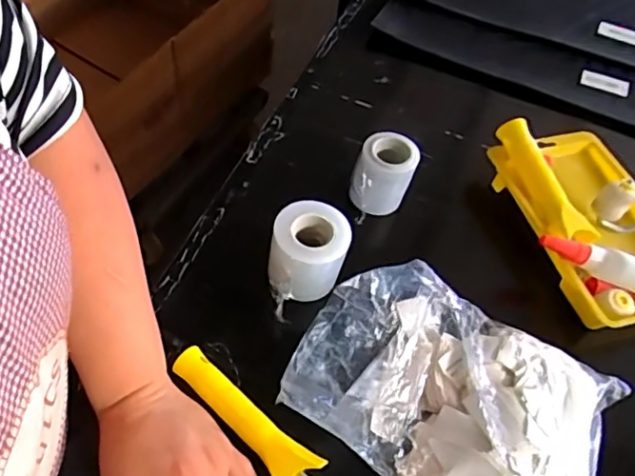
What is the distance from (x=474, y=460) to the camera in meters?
0.408

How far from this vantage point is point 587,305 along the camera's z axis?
1.710 feet

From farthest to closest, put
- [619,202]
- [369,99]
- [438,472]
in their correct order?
[369,99], [619,202], [438,472]

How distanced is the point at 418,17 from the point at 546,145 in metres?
0.249

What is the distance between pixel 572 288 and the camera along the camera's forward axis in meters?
0.535

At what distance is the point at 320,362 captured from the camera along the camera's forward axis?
464mm

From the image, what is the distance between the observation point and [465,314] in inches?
18.78

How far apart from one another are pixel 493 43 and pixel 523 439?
19.95 inches

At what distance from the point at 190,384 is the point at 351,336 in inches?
5.53

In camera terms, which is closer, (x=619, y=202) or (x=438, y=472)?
(x=438, y=472)

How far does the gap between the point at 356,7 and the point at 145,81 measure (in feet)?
1.761

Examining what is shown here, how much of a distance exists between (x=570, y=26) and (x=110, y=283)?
683 millimetres

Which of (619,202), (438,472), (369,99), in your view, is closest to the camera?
(438,472)

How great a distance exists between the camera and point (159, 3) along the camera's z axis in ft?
5.492

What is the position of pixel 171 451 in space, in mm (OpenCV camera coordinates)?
(-96, 138, 345)

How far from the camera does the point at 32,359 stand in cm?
24.8

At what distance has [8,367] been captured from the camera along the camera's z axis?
0.228 meters

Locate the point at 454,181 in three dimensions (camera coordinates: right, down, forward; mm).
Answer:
(141, -61, 649)

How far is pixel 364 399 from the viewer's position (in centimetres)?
39.9

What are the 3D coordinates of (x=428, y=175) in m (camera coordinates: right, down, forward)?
(0.114, -0.068, 0.648)

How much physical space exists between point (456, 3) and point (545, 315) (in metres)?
0.426
